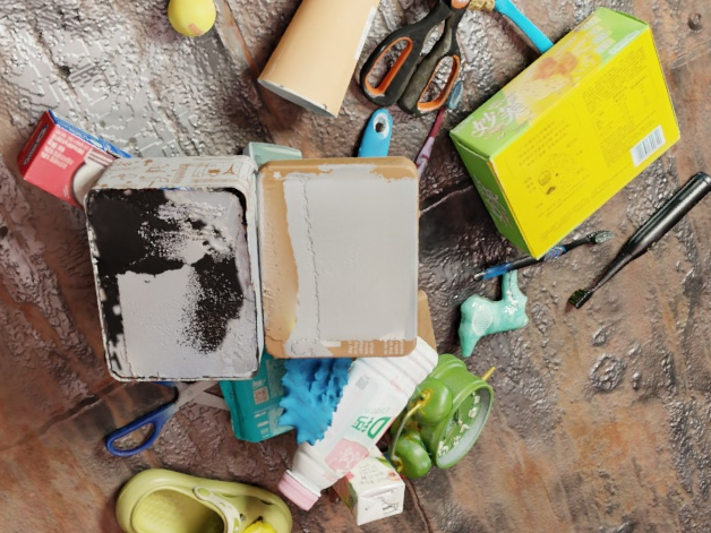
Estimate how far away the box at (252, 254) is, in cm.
85.4
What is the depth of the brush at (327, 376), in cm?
96.7
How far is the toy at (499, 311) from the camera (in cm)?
112.1
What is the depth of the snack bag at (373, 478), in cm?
112.5
